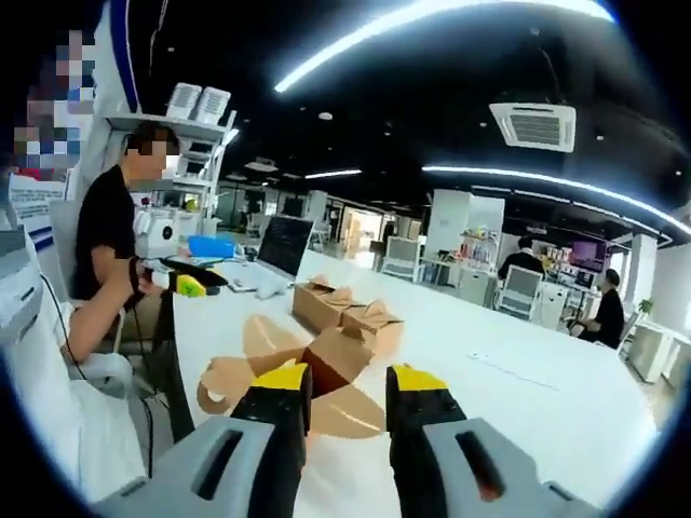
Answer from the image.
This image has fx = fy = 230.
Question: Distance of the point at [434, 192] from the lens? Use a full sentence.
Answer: From the look of it, the point at [434, 192] is 5.30 m from the camera.

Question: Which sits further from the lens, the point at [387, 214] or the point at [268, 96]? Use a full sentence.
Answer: Comparing the point at [387, 214] and the point at [268, 96], the more distant object is the point at [387, 214].

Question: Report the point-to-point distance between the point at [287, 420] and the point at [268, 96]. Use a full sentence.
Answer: The vector from the point at [287, 420] to the point at [268, 96] has a length of 3.56 m.

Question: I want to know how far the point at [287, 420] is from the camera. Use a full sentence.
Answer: The camera sees the point at [287, 420] at a depth of 0.06 m.

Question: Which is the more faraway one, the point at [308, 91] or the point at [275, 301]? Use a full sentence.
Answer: Of the point at [308, 91] and the point at [275, 301], the more distant from the viewpoint is the point at [308, 91].

